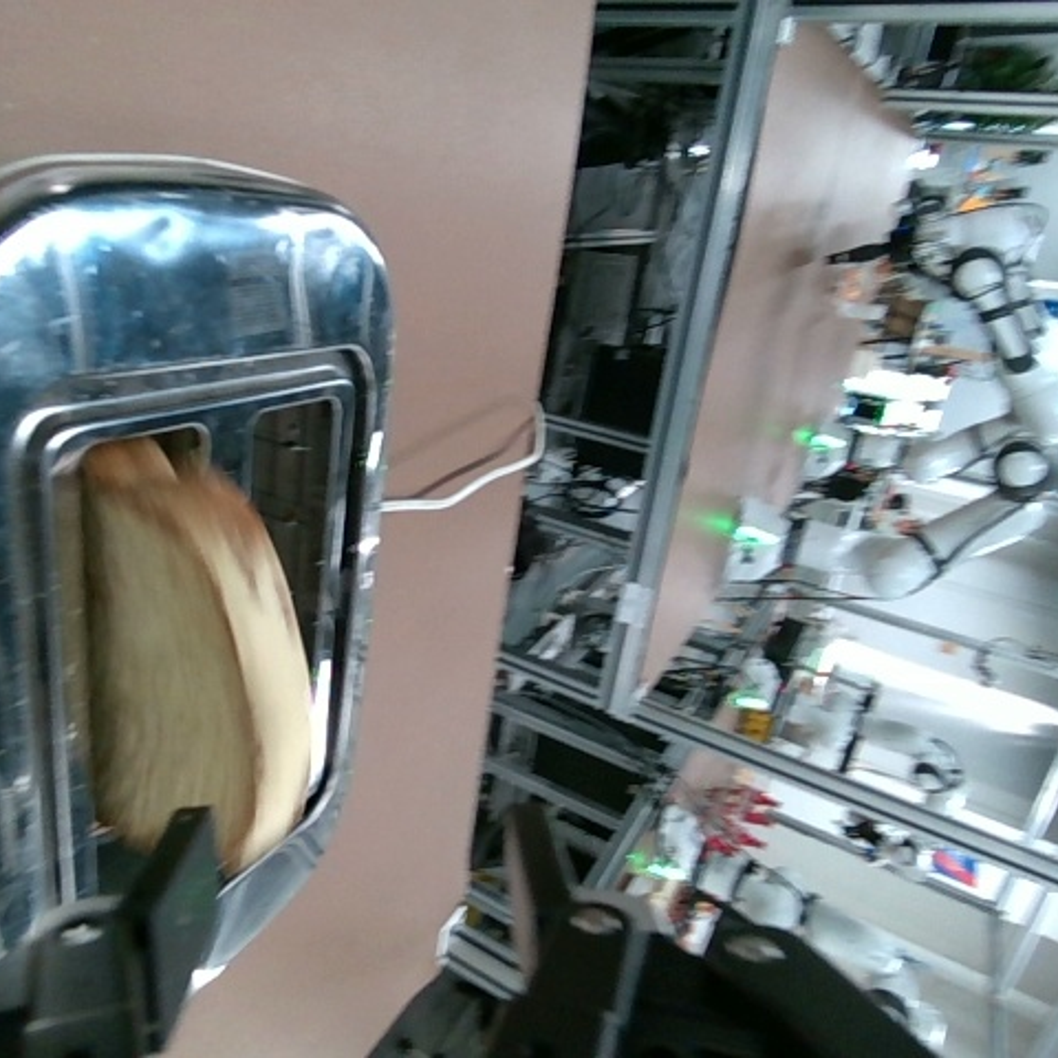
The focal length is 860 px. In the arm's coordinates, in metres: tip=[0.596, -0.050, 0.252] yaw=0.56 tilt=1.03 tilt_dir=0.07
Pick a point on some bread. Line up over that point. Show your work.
Bread: pixel (201, 682)
Spot straight below the gripper: (96, 693)
Offset right in the image ≈ 0.011 m
Offset up in the image ≈ 0.007 m
Image right, in the arm's axes = (cos(yaw), sin(yaw)) = (cos(0.56), sin(0.56)) = (0.847, 0.531)
Image up, in the arm's axes = (-sin(yaw), cos(yaw)) = (-0.531, 0.847)
Move = offset right × image right + offset up × image up = 0.011 × (0.847, 0.531) + 0.007 × (-0.531, 0.847) = (0.006, 0.012) m
New position = tip + move = (0.596, -0.050) + (0.006, 0.012) = (0.602, -0.038) m
Length of the move = √(0.006² + 0.012²) = 0.013 m
Already lined up (within 0.02 m)? 0.013 < 0.02, so yes
